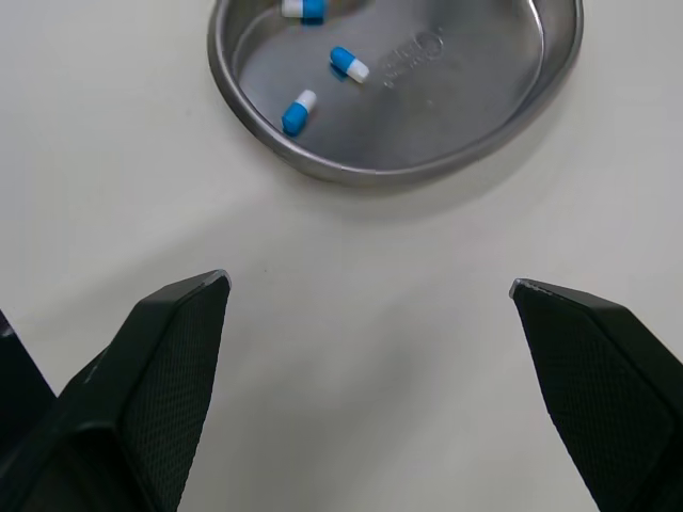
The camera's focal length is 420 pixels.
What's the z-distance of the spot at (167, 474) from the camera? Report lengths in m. 0.064 metres
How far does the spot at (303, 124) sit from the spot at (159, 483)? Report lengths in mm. 144 millimetres
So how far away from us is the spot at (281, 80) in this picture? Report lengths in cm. 17.8 centimetres
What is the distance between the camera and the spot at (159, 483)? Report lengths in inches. 2.4 inches
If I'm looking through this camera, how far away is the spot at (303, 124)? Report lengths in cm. 17.3 centimetres
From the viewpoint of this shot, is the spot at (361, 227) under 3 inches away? No
